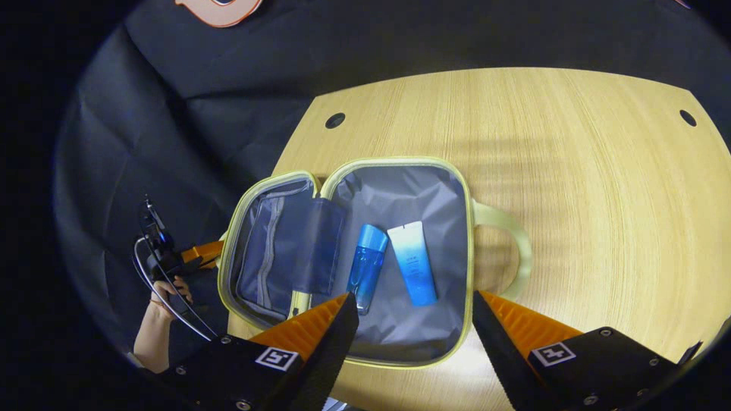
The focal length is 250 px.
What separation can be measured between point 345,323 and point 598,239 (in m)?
0.345

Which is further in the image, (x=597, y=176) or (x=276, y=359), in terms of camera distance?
(x=597, y=176)

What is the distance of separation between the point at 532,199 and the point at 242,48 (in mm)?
725

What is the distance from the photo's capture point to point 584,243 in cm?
23.1

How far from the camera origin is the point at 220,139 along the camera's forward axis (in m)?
0.739

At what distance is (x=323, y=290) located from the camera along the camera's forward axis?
32.8 cm

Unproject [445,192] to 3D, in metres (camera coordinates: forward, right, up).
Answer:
(0.313, 0.106, 0.020)

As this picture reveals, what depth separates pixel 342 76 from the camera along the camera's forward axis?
0.543 m

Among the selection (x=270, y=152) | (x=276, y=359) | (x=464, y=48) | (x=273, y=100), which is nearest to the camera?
(x=276, y=359)

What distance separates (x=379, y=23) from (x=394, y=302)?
0.551 meters

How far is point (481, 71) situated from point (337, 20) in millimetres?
350

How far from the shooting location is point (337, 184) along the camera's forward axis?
0.392 metres

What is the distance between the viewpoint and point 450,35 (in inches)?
13.59

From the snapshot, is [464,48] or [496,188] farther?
[464,48]

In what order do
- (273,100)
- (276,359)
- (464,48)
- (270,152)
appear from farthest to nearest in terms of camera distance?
(270,152), (273,100), (464,48), (276,359)

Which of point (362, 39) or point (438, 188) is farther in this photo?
point (362, 39)

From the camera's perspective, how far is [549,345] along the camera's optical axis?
64 mm

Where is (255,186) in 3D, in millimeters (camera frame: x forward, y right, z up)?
(498, -245, 44)

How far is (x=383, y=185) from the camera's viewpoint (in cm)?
38.4

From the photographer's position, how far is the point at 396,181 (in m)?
0.364

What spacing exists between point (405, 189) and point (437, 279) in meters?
0.157

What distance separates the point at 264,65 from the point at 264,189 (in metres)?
0.375

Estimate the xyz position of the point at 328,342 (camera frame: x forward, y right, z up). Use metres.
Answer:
(0.100, -0.021, -0.074)
